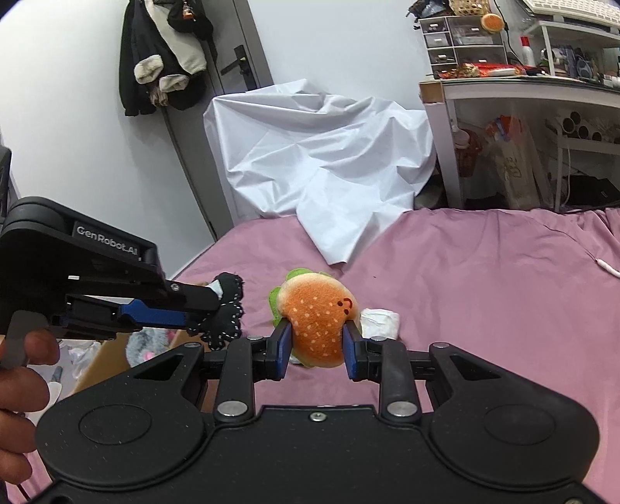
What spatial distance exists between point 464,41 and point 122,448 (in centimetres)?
88.0

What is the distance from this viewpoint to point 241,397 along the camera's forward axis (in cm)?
6.1

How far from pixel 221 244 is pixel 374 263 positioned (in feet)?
1.287

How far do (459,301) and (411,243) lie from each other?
0.471 ft

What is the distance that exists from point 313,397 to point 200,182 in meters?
1.562

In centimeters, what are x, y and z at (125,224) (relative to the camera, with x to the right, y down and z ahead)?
(-99.2, -15.8, 125.3)

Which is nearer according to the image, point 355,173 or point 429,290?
point 429,290

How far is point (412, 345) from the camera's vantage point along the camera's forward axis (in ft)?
0.880

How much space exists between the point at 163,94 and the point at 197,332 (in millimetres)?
1316

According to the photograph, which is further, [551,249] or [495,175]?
[495,175]

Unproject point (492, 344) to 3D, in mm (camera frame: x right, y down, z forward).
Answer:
(172, 88, 238)

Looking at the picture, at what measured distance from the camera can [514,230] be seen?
36.6 centimetres

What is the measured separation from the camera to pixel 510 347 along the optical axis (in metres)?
0.227

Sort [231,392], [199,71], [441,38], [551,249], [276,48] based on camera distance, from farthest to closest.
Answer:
[199,71] > [276,48] > [441,38] > [551,249] > [231,392]

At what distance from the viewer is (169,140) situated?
142.0 centimetres

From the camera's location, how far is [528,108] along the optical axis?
571 mm

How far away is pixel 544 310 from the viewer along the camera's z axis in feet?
0.805

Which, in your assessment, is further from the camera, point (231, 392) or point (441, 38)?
point (441, 38)

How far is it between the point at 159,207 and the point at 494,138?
1.578 meters

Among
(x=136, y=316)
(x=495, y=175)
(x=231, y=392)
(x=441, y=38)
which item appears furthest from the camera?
(x=495, y=175)

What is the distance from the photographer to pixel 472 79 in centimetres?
37.4

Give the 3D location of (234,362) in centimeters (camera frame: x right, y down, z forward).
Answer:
(-2.4, 3.1, 7.8)

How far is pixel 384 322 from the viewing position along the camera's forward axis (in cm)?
28.4
